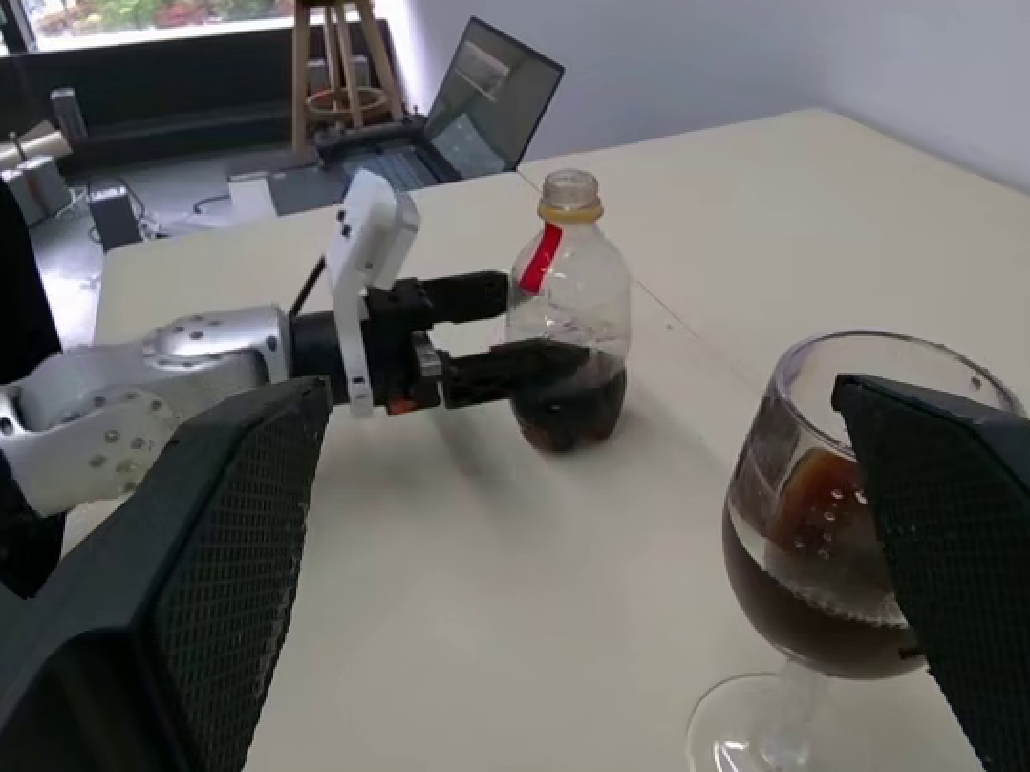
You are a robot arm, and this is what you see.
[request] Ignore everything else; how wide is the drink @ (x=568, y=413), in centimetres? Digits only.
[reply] 6
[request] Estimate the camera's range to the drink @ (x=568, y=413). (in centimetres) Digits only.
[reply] 41
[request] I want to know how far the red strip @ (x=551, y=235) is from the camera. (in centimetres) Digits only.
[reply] 39
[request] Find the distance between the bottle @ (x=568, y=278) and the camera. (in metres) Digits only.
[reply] 0.39
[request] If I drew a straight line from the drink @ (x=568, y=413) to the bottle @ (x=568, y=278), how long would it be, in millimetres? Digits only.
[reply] 76
